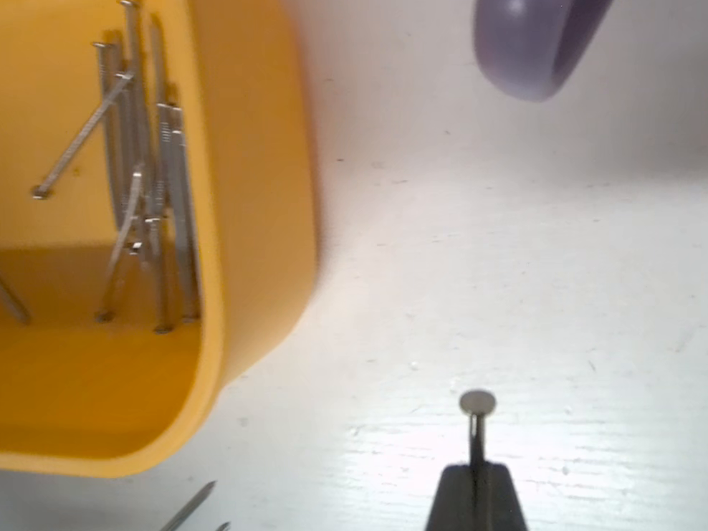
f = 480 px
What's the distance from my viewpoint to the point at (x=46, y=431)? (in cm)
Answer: Roughly 18.8 cm from the viewpoint.
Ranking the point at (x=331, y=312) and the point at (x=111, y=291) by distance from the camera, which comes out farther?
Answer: the point at (x=111, y=291)
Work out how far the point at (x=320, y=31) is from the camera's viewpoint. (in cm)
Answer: I'd say 17.5 cm.
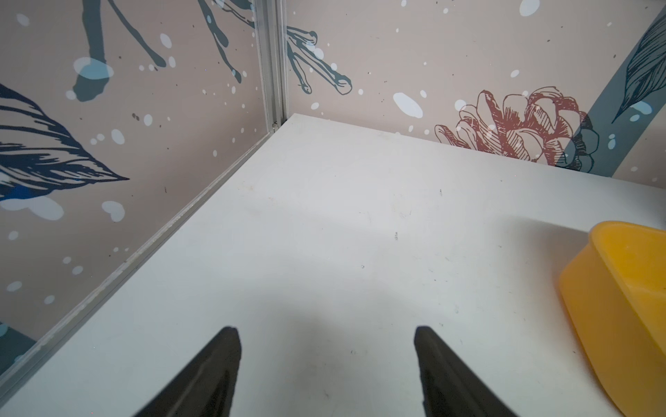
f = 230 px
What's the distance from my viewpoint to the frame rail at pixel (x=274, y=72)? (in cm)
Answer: Roughly 43.4 cm from the viewpoint.
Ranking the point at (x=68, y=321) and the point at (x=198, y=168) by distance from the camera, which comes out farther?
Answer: the point at (x=198, y=168)
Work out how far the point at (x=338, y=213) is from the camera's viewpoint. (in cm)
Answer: I'd say 29.6 cm.
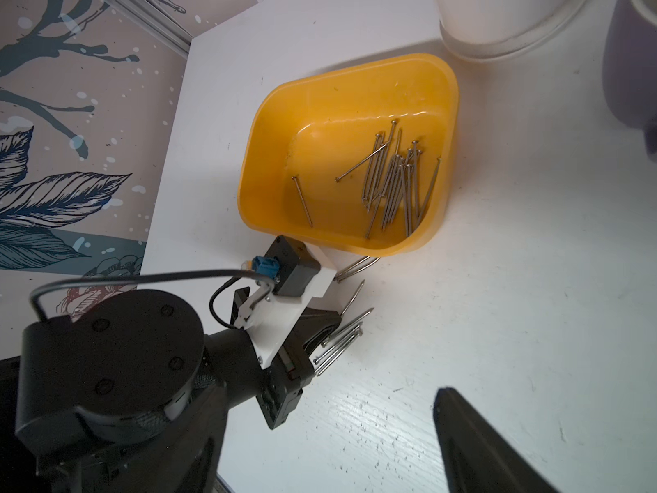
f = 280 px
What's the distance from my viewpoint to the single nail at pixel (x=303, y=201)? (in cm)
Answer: Roughly 36.1 cm from the viewpoint.
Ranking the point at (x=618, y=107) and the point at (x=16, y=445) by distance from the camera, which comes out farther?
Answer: the point at (x=618, y=107)
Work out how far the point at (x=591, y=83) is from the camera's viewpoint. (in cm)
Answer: I'd say 21.5 cm.
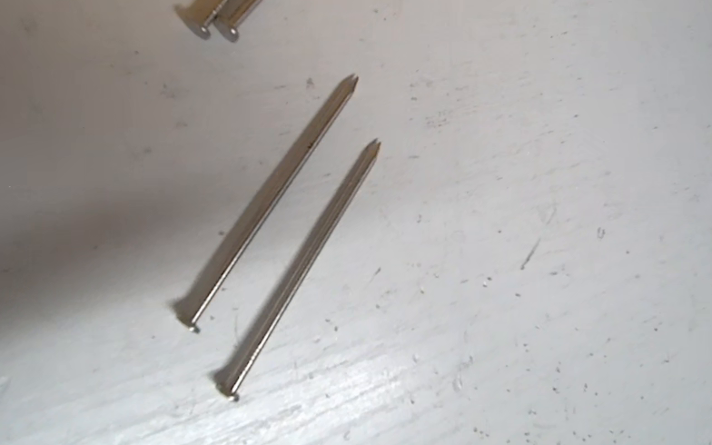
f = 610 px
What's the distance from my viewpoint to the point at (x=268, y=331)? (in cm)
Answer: Roughly 16.2 cm from the viewpoint.
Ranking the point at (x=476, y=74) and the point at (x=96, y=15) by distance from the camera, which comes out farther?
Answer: the point at (x=476, y=74)
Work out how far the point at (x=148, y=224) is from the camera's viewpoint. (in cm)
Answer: I'd say 14.6 cm.
